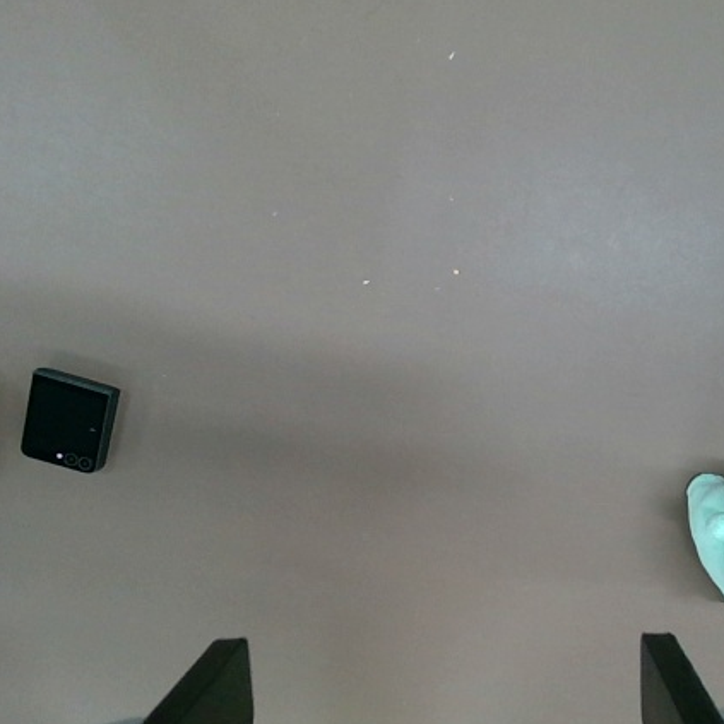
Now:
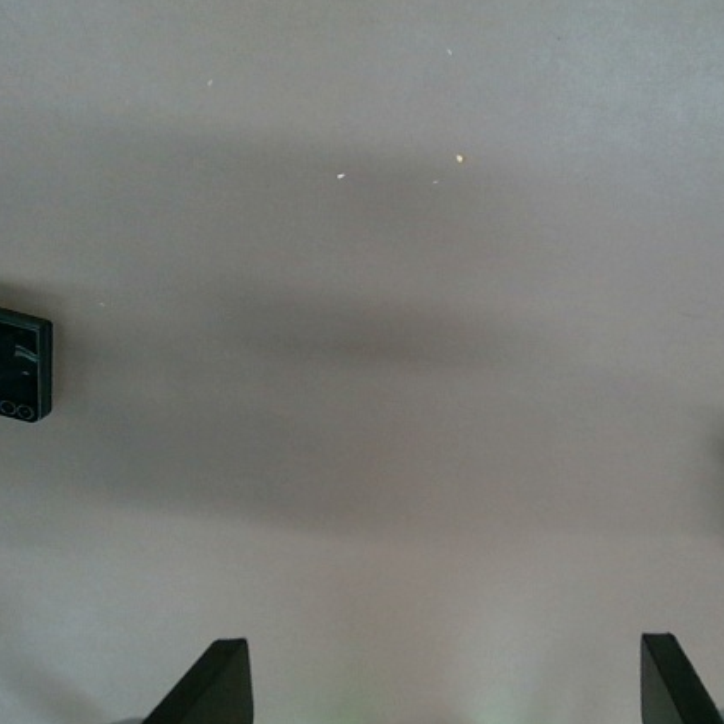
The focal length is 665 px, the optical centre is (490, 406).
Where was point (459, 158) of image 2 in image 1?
[456, 271]
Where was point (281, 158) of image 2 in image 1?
[322, 268]
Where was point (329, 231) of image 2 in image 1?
[354, 323]
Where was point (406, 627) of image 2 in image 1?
[393, 674]
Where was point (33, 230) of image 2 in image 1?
[119, 316]
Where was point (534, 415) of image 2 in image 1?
[510, 474]
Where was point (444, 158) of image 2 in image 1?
[444, 271]
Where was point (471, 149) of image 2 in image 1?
[465, 266]
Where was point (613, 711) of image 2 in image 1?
out of view
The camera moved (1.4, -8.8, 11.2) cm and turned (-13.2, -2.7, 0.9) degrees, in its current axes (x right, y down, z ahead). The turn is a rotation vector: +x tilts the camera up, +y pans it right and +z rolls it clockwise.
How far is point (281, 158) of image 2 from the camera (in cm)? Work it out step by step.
Match in image 1: (322, 268)
Lens distortion: small
Without the rotation = (322, 268) rotated by (13.2, 2.7, -0.9) degrees = (340, 102)
Shift in x = 340 - 281 = 59 px
Pixels from centre = 340 - 490 = -150 px
Depth = (focal length * move right - pixels from centre * move ahead) / shift = (665 * 1.4 - (-150) * 11.2) / 59 = (931 - (-1680)) / 59 = 2611 / 59 = 44.3 cm
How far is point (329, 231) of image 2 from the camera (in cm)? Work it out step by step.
Match in image 1: (354, 323)
Lens distortion: small
Without the rotation = (354, 323) rotated by (13.2, 2.7, -0.9) degrees = (377, 163)
Shift in y = 163 - 231 = -68 px
Pixels from centre = 163 - 406 = -243 px
Depth = (focal length * move down - pixels from centre * move ahead) / shift = (665 * (-8.8) - (-243) * 11.2) / (-68) = (-5852 - (-2721.6)) / (-68) = -3130.4 / (-68) = 46.0 cm
